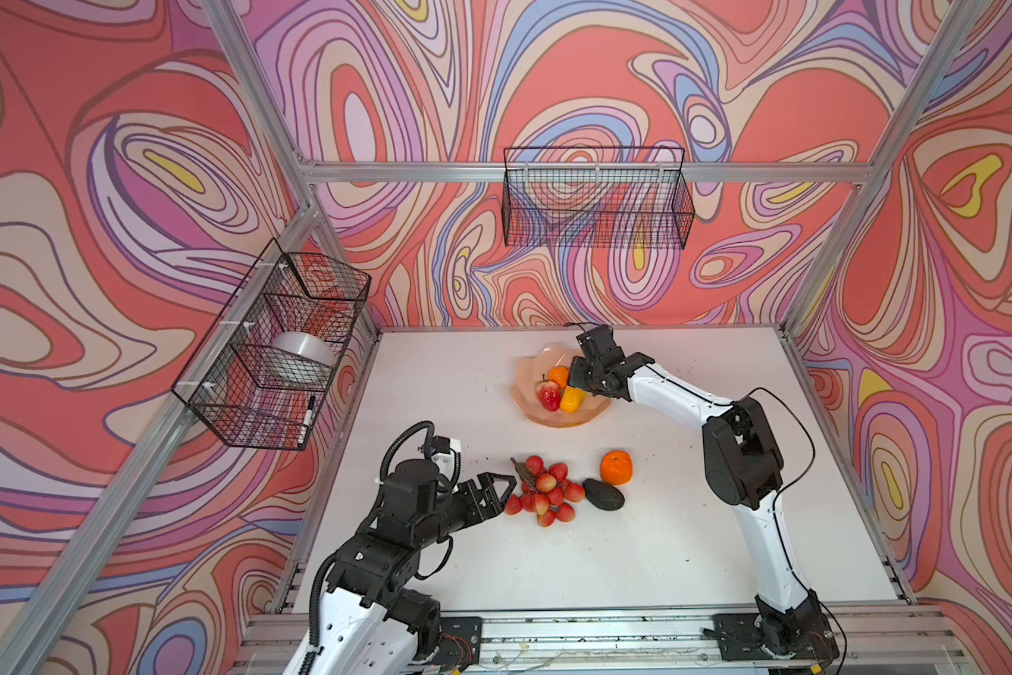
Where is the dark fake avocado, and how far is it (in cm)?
(608, 497), 86.9 cm
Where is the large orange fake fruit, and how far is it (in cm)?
(616, 468), 89.7 cm
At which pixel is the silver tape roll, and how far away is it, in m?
(298, 355), 0.711 m
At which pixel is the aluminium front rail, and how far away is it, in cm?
(931, 636), 76.6 cm
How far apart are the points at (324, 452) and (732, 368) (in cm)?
103.4
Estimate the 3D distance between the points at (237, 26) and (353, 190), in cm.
30.4
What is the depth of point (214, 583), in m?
0.69
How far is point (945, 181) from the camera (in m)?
0.77
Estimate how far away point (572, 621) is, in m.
0.78
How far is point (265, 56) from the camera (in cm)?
77.0
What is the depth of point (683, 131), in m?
0.90
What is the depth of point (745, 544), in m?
0.66
